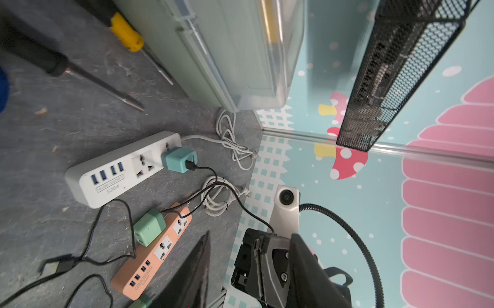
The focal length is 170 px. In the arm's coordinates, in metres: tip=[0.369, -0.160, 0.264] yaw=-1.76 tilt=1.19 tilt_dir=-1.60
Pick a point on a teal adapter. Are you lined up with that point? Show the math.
Teal adapter: pixel (177, 160)
Spot straight below the gripper: (33, 171)
Offset right in the picture ≈ 0.130 m
Offset up in the picture ≈ -0.026 m (as if seen from straight overhead; perspective puts the point's pixel above the landing spot)
Picture right, in the arm's axes = (cos(yaw), sin(yaw)) = (cos(-1.76), sin(-1.76)) = (-0.188, -0.982)
Picture up, in the arm's axes = (-sin(yaw), cos(yaw)) = (0.982, -0.188)
Move = offset right * picture right + offset up * picture up = 0.130 * (-0.188, -0.982) + (-0.026) * (0.982, -0.188) = (-0.050, -0.123) m
New position = tip + move = (0.369, -0.160) + (-0.050, -0.123) = (0.319, -0.283) m
Length of the move = sqrt((-0.050)^2 + (-0.123)^2) = 0.133 m
Lined up (within 0.02 m)? 0.133 >= 0.02, so no
